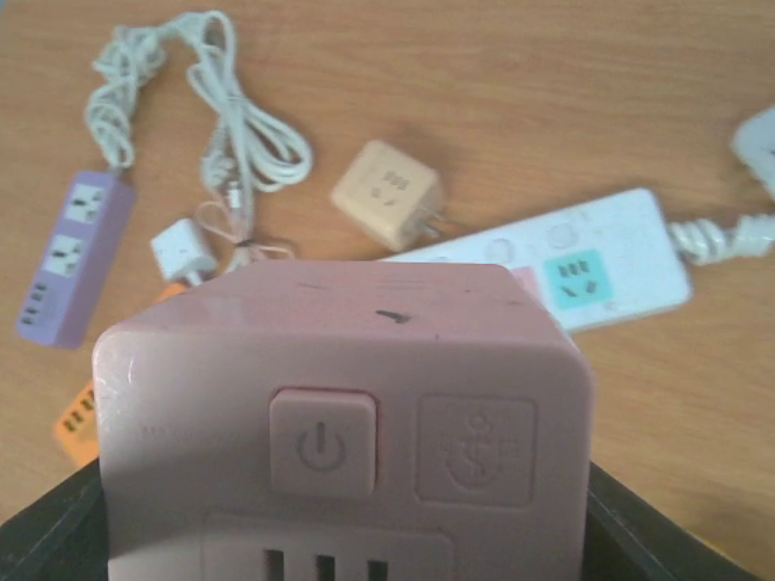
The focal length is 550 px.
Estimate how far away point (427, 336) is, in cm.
6.3
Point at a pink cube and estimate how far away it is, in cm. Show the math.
Location: (344, 414)
Opposite edges: (98, 435), (588, 435)
Size in pixels = 588 - 98 = 490 px
Real size ≈ 6.0 cm
Distance = focal length · real size / size in pixels = 550 · 6.0 / 490 = 6.7 cm
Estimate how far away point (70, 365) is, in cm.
48.7
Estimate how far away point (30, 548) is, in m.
0.06
